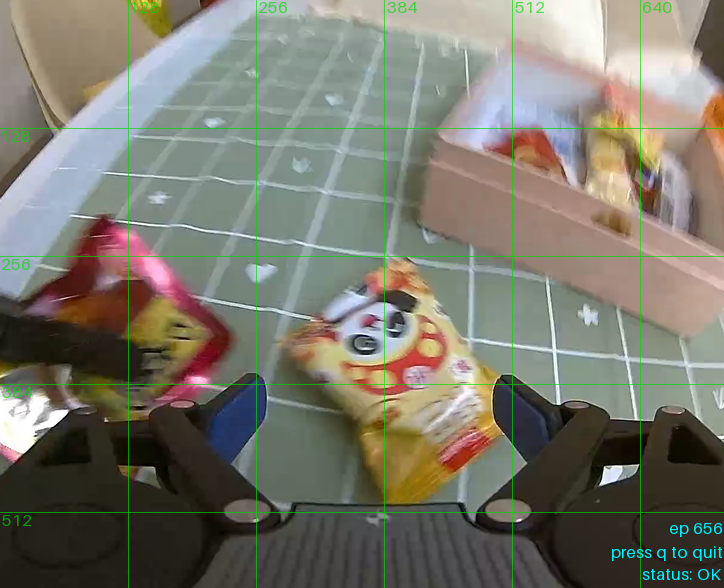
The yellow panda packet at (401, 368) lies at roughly 190 mm from the camera.
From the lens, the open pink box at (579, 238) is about 220 mm away.
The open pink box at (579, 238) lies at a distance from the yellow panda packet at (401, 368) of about 123 mm.
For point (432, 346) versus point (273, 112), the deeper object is point (273, 112).
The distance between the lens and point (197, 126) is 349 mm.
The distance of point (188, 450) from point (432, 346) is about 138 mm.
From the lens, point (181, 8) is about 2402 mm away.
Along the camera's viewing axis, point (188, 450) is 72 mm out.
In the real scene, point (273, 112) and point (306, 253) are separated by 173 mm, point to point.
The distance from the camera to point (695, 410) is 199 mm.
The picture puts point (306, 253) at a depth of 263 mm.
